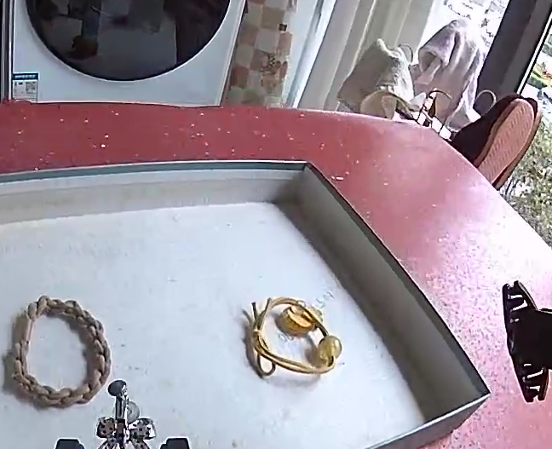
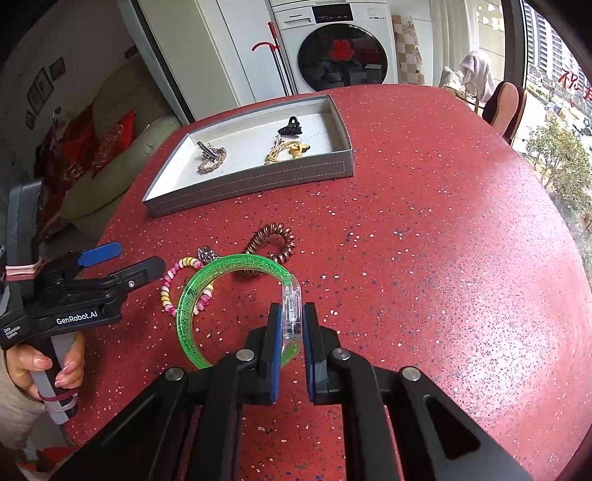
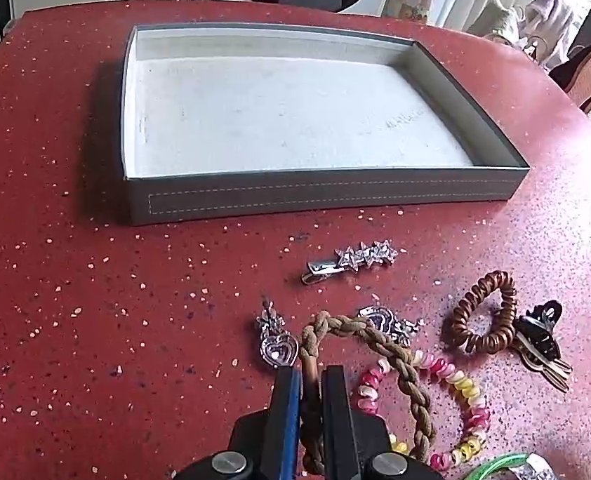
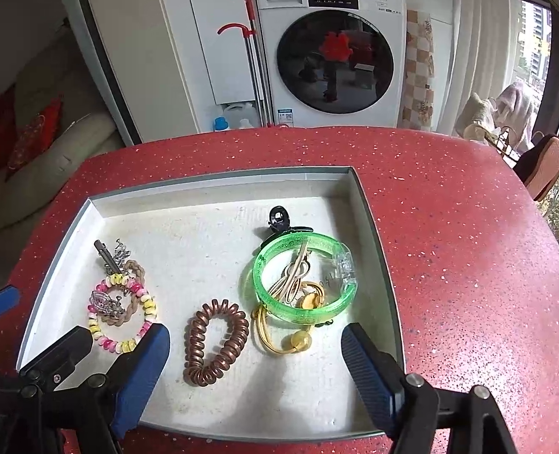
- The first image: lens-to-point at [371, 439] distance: 25.5 centimeters
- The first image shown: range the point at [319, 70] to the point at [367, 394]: 124.4 centimeters
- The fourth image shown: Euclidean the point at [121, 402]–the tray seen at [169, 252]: 17.9 centimeters
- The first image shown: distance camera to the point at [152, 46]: 125.7 centimeters
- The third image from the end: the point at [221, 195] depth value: 27.5 centimeters
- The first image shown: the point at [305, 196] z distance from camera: 39.7 centimeters
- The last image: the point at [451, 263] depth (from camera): 19.7 centimeters
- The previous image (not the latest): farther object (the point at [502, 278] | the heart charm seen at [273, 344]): The point at [502, 278]
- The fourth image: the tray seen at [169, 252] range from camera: 22.2 centimeters
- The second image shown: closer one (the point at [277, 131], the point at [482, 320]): The point at [482, 320]
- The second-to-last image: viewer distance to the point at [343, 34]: 40.2 centimeters
